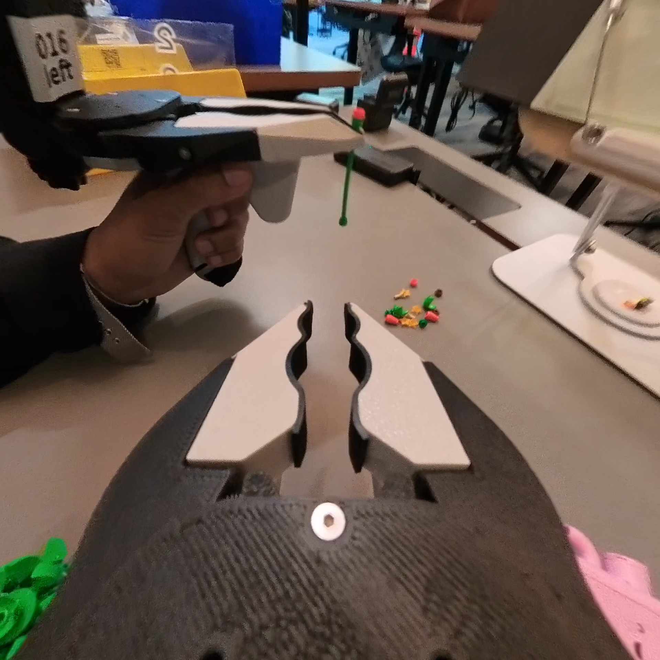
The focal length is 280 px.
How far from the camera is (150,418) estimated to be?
0.621ft

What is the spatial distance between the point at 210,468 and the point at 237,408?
0.66 inches

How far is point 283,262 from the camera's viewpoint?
0.301 m

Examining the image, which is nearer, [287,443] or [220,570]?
[220,570]

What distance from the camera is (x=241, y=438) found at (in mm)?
68

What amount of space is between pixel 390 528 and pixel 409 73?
3.317m

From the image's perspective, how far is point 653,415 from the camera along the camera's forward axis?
213 mm

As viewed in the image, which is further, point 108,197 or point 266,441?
point 108,197

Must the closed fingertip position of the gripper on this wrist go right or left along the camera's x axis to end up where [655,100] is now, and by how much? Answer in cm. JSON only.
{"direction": "right", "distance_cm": 20.2}

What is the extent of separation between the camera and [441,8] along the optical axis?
1564 mm

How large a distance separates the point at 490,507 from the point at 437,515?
13mm

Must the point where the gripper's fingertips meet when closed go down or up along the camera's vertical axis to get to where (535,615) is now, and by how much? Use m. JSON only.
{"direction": "down", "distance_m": 0.056}

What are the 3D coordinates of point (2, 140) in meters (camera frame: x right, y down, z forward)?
(-0.522, -0.302, 0.441)

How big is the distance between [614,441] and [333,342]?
0.216 m

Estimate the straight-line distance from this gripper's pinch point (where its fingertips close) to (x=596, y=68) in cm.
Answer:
24.7

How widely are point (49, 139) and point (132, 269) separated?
7.3 cm

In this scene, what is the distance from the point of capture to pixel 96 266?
0.174 meters

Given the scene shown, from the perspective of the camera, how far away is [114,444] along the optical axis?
178 millimetres

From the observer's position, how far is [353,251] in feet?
1.052

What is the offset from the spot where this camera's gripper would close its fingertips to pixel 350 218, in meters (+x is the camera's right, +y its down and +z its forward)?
(0.027, -0.132, 0.212)

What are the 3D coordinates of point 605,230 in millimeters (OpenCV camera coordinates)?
(382, -139, 385)

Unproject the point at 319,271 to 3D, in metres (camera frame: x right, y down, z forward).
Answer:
(-0.012, -0.062, 0.295)

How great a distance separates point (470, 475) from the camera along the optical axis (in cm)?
6.1

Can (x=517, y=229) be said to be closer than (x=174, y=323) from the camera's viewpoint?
No

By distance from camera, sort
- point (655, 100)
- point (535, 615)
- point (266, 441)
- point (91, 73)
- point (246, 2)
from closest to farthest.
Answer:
point (535, 615)
point (266, 441)
point (655, 100)
point (91, 73)
point (246, 2)

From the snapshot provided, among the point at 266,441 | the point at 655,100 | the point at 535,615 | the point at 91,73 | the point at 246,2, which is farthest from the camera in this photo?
the point at 246,2

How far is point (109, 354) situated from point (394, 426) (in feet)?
0.787
